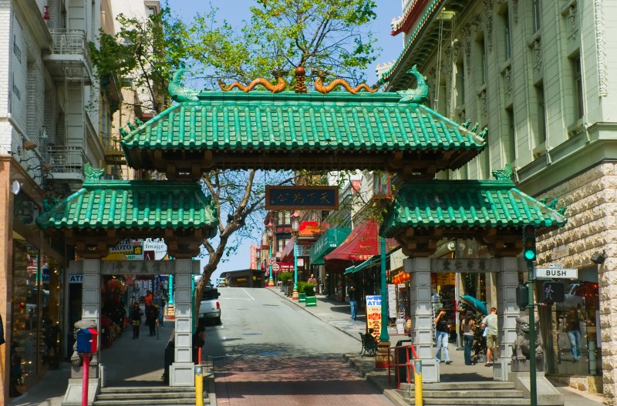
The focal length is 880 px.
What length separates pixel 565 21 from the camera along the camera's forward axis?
24.1 m

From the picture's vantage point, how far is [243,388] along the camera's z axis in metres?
23.2

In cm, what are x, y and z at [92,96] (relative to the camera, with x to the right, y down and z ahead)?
(-846, -418, 3452)

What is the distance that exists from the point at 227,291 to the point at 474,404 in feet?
198

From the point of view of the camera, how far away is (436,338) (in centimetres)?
3157

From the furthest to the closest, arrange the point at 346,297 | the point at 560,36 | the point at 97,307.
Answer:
the point at 346,297
the point at 560,36
the point at 97,307

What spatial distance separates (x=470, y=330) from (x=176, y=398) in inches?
487

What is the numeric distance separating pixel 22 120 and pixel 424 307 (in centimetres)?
1121

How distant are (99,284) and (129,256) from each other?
22.2m

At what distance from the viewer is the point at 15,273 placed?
71.0ft

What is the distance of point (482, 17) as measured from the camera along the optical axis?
32137 mm

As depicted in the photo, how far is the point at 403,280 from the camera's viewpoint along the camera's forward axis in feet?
156

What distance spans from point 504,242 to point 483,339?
936 centimetres

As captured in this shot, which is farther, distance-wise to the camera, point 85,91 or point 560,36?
point 85,91

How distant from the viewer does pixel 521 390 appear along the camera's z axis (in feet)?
66.4

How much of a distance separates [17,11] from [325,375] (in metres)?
13.5

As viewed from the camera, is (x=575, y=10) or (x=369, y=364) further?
(x=369, y=364)

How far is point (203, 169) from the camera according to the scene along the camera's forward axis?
21.1 m

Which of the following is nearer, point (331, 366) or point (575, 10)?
point (575, 10)

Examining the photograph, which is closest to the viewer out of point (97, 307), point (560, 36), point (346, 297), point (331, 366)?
point (97, 307)

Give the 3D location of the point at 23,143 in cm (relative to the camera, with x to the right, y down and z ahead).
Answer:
(-716, -149, 2206)

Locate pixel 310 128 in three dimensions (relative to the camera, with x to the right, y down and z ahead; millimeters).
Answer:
(44, -1740, 20514)

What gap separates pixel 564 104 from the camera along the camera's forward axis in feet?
78.3
